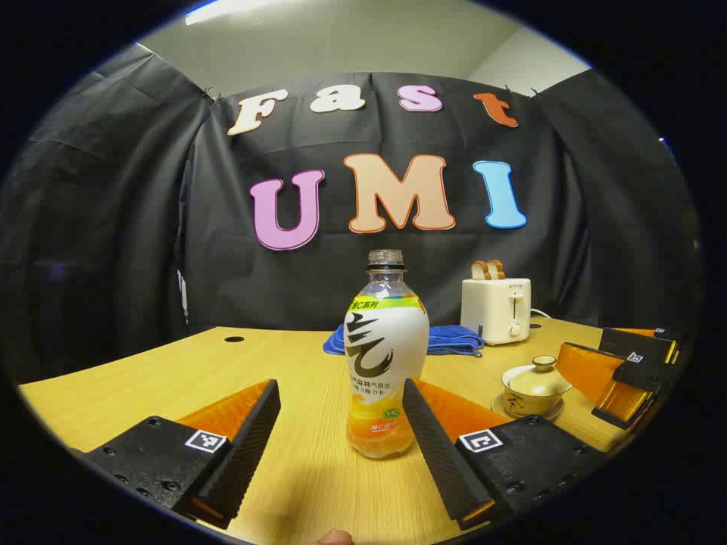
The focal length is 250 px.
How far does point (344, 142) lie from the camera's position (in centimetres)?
70.5

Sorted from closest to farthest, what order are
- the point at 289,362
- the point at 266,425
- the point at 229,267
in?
the point at 266,425 < the point at 289,362 < the point at 229,267

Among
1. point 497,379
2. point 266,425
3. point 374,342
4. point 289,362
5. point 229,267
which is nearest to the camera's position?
point 266,425

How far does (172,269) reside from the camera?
0.652m

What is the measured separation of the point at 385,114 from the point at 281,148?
0.404 metres

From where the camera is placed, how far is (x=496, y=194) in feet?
2.378

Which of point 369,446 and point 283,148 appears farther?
point 283,148

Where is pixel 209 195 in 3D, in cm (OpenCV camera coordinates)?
(-53.1, -31.3, 68.4)

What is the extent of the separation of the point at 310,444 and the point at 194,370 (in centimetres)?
28.5

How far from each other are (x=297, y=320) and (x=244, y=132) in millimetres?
836

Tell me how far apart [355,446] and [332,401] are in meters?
0.118

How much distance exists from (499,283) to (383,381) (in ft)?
1.345

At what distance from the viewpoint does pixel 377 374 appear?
148 millimetres

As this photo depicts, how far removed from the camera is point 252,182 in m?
0.715

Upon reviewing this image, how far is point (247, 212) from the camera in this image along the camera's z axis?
70.7cm

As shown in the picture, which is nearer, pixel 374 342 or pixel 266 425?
pixel 266 425

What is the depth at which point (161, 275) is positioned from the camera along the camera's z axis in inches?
24.20

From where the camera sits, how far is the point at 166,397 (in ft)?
0.669

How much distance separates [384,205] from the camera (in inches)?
27.44

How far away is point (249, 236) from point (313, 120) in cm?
53.5

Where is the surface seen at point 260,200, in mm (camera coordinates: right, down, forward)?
(-329, -271, 706)

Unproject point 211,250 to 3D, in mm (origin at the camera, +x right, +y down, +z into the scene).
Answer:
(-500, -88, 687)
